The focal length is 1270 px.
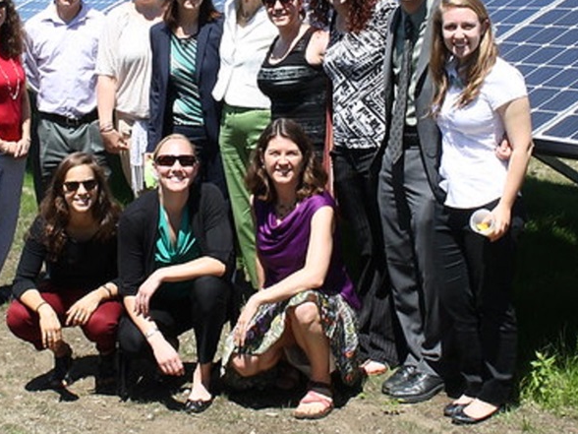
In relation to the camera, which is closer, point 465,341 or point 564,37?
point 465,341

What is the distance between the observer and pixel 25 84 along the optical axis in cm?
665

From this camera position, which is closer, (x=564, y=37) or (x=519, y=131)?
(x=519, y=131)

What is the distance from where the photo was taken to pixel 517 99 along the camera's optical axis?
4895mm

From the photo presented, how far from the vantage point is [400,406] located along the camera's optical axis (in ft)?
18.4

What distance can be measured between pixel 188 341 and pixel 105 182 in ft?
3.96

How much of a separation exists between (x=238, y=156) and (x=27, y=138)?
1.30 metres

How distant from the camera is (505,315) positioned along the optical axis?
5238 millimetres

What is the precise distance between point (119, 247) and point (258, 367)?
0.80m

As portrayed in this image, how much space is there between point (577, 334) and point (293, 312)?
5.61 ft

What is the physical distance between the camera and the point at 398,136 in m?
5.48

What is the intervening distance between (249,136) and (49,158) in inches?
52.7

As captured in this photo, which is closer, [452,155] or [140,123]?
[452,155]

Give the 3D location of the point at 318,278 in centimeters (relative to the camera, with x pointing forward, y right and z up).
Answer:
(538, 13, -26)

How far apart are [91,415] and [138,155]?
1.64 meters

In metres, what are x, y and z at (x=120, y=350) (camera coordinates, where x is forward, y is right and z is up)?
(5.69, -0.76, -0.60)

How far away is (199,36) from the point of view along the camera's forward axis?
20.4 feet

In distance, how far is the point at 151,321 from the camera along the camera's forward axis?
5558 mm

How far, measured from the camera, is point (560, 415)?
5.49 meters

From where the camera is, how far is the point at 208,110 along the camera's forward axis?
20.6 feet

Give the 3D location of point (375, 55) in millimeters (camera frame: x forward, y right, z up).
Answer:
(5541, 376, 706)
